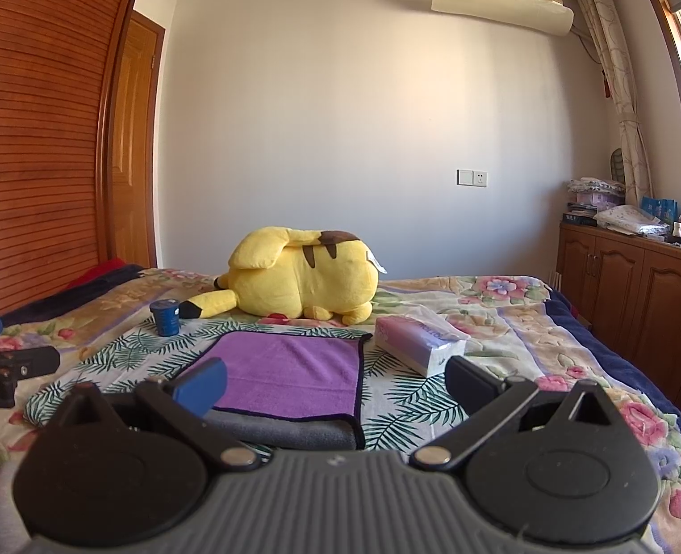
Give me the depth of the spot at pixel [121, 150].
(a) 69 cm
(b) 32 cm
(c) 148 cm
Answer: (c)
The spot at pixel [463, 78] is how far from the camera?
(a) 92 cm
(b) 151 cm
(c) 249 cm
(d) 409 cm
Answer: (b)
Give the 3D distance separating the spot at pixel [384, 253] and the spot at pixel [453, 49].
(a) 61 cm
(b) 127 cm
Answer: (b)
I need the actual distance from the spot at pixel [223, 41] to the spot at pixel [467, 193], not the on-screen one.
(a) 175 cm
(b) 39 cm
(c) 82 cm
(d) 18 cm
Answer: (a)
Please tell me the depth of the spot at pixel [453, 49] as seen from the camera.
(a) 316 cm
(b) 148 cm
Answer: (b)
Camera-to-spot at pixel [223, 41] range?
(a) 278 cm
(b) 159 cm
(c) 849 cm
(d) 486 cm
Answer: (b)
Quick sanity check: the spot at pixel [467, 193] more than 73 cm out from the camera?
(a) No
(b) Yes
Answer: (b)
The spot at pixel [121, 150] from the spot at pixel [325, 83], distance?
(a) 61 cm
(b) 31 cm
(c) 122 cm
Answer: (c)
